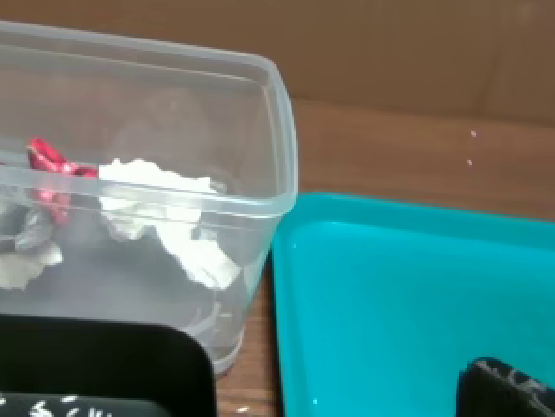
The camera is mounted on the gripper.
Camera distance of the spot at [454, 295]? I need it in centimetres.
Roughly 40.4cm.
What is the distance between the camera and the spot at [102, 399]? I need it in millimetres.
Roughly 278mm.
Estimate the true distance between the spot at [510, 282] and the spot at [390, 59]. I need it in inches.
Roughly 10.9in.
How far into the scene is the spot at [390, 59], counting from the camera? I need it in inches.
Roughly 24.5in.
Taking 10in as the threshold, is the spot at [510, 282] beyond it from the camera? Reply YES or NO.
YES.
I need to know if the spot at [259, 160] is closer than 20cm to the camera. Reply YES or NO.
NO.
